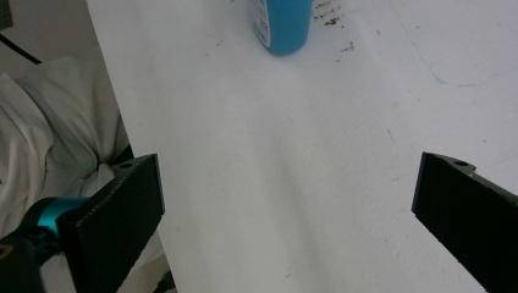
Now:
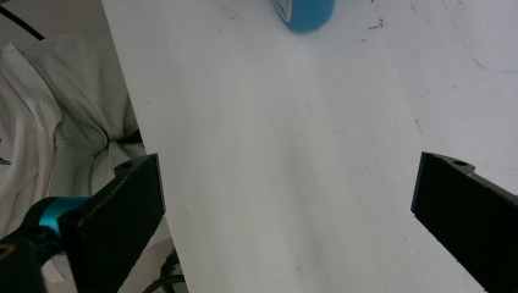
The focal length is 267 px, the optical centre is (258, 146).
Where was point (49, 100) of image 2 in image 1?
[42, 125]
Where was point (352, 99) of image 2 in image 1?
[329, 114]
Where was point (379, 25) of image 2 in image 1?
[350, 47]
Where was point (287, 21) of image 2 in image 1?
[268, 46]
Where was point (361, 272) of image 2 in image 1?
[346, 276]
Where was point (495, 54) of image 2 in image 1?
[451, 70]
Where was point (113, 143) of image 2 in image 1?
[102, 164]
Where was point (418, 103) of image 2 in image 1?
[389, 115]
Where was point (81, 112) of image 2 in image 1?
[72, 136]
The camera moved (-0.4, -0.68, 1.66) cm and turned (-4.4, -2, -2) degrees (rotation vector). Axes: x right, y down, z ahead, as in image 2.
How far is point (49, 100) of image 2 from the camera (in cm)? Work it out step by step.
In image 1: (42, 125)
Lens distortion: small
With the camera's turn undone = (42, 125) rotated by (4.4, 2, 2) degrees = (56, 98)
Shift in x = 56 − 49 = 7 px, too small to triangulate
Depth by eye ≈ 36.5 cm
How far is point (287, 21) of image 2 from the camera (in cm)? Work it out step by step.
In image 1: (268, 46)
Lens distortion: small
With the camera's turn undone = (268, 46) rotated by (4.4, 2, 2) degrees = (282, 22)
Shift in x = 282 − 287 = -5 px, too small to triangulate
Depth by eye ≈ 23.4 cm
